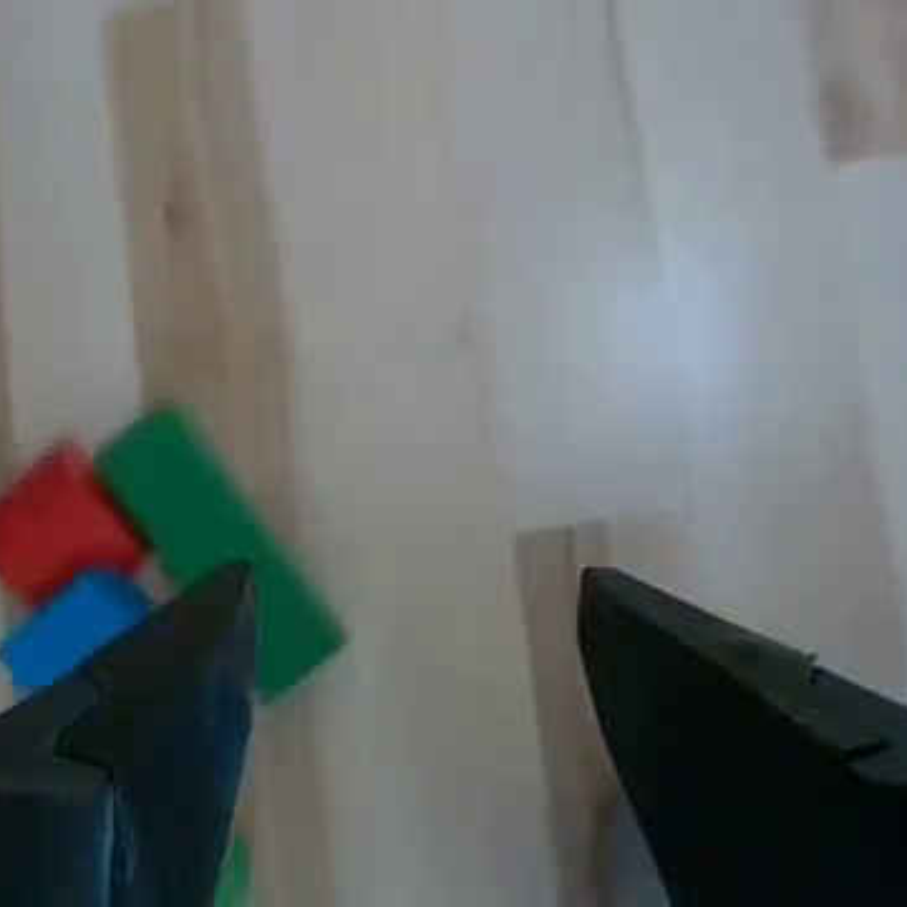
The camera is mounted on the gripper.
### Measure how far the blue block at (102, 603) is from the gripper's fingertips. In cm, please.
Roughly 10.5 cm.

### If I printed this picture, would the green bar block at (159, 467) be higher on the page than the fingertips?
Yes.

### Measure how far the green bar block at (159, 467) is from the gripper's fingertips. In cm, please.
Roughly 10.6 cm.

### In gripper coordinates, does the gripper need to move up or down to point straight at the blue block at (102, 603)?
Down.

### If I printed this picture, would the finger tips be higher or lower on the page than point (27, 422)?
Lower.

